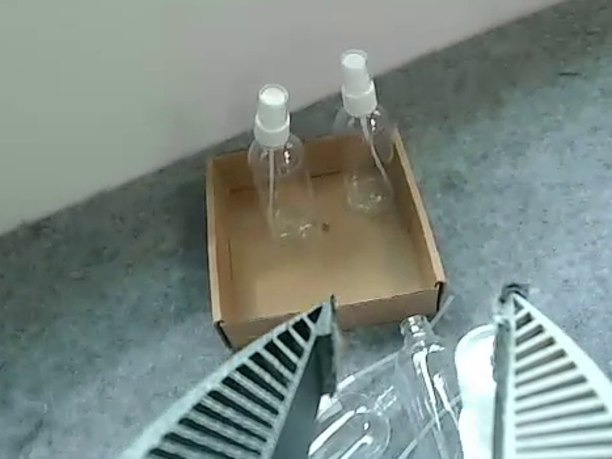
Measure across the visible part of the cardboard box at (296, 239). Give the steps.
Actual span ~ 14.7 cm
Endpoints: (209, 255), (426, 217)
Apparent span = sqrt((426 - 209)**2 + (255 - 217)**2) = 220 px
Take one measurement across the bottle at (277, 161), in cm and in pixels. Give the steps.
Actual span ~ 3.7 cm
Endpoints: (251, 167), (304, 157)
Apparent span = sqrt((304 - 251)**2 + (167 - 157)**2) = 54 px
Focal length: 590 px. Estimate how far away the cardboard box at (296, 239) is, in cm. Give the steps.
Depth = focal length * actual span / apparent span = 590 * 14.7 / 220 = 39.4 cm
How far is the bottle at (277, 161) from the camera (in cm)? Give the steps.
Depth = focal length * actual span / apparent span = 590 * 3.7 / 54 = 40.4 cm
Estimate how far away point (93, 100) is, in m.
0.47
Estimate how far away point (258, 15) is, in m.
0.49
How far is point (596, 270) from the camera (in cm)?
40.4
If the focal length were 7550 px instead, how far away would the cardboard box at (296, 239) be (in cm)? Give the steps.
Depth = focal length * actual span / apparent span = 7550 * 14.7 / 220 = 504.5 cm
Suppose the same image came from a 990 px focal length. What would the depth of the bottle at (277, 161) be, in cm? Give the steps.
Depth = focal length * actual span / apparent span = 990 * 3.7 / 54 = 67.8 cm
